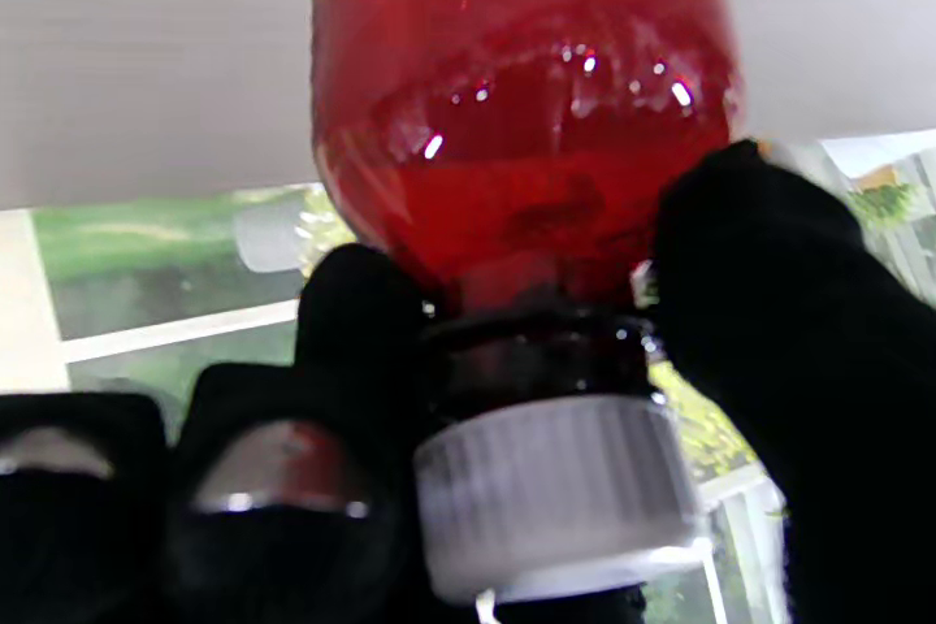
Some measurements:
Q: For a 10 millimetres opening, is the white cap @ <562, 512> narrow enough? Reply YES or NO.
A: NO
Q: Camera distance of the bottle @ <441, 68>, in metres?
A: 0.081 metres
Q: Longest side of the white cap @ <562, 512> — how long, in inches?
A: 1.1 inches
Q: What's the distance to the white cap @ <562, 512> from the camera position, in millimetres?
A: 72 millimetres
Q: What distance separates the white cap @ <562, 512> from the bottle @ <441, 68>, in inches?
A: 2.0 inches
